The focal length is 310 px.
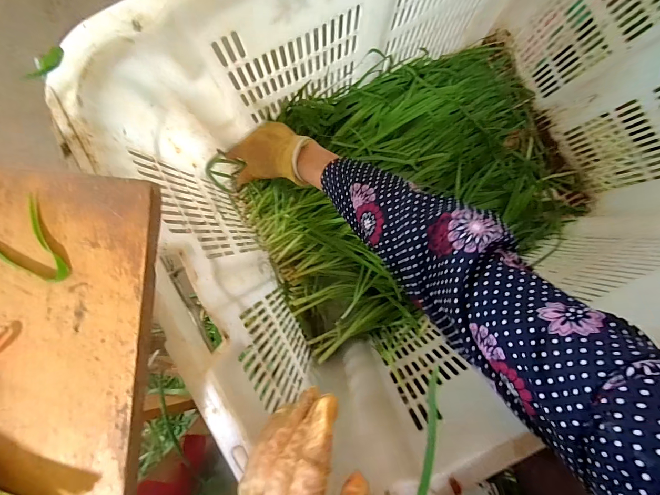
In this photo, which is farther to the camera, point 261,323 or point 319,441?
point 261,323

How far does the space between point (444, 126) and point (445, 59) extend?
0.129 metres

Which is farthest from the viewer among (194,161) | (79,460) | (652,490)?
(194,161)

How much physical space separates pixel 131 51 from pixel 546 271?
577mm

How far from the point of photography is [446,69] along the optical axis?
55.5cm

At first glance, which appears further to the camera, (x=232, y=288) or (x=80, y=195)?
(x=232, y=288)

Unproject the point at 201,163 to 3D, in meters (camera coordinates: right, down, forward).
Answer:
(-0.193, -0.126, 0.459)

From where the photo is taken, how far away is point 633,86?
0.446 metres

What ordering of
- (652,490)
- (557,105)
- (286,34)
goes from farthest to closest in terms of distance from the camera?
(557,105)
(286,34)
(652,490)

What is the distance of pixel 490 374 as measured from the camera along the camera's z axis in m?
0.228

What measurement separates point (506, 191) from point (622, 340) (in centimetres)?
44.4

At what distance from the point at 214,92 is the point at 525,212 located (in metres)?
0.553

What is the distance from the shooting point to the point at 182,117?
1.241 ft

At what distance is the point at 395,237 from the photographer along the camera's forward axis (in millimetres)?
288

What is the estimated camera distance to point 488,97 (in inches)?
22.65

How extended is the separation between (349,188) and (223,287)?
18.2cm

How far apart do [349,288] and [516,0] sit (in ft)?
1.800

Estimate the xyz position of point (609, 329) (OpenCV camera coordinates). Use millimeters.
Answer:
(167, 49, 190)

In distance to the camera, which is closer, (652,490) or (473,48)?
(652,490)

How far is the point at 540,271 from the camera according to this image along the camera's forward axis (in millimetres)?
481

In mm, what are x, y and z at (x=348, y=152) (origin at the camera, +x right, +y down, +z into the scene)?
(29, -154, 504)

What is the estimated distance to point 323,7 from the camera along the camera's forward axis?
321mm

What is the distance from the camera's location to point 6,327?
0.183 meters
